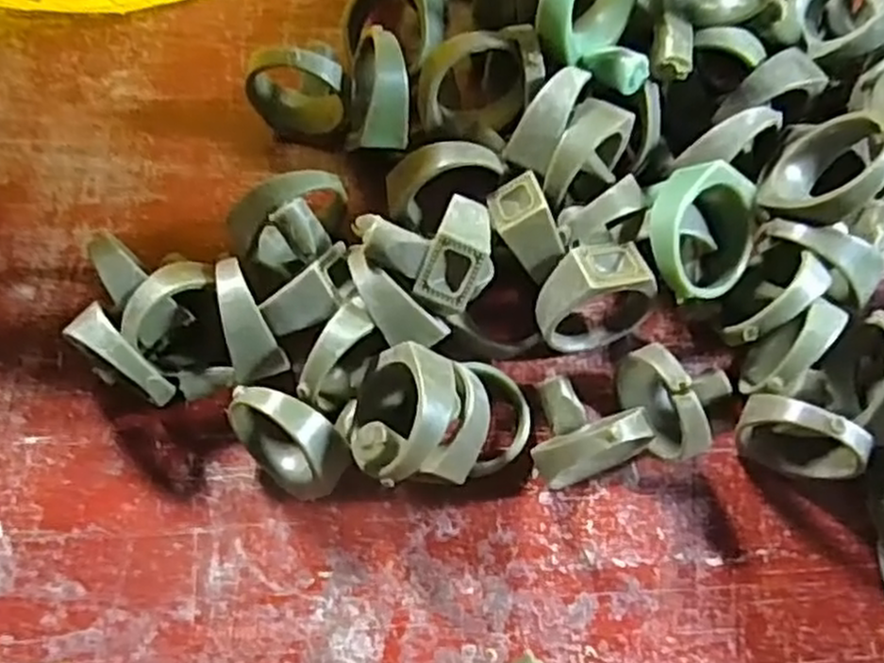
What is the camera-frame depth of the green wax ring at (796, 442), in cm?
16.3
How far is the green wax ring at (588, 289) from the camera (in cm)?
17.1
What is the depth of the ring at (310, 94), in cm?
18.4
